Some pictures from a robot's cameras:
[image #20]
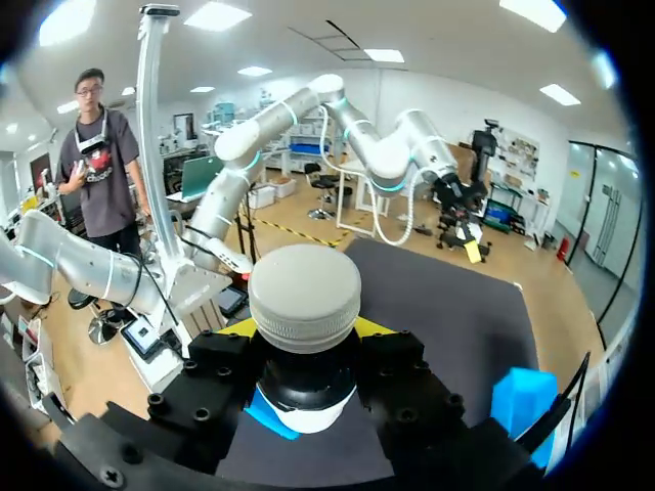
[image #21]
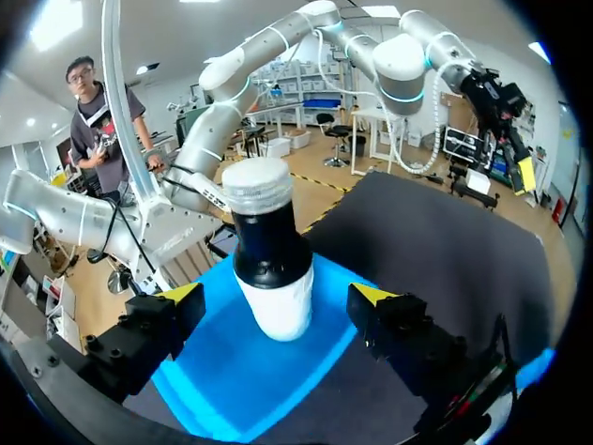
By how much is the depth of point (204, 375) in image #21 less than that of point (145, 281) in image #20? 0.23 m
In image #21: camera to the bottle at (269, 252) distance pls ~0.12 m
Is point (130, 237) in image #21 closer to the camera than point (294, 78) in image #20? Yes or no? Yes
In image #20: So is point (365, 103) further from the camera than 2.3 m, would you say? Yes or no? Yes
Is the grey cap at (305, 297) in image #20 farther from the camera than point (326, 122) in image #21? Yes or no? No
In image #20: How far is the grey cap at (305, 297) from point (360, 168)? ~2.25 m
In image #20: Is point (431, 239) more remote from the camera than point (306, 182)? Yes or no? No
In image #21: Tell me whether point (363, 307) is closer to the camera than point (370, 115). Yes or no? Yes
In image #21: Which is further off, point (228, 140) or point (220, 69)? Point (228, 140)
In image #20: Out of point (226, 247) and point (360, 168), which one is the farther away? Point (360, 168)
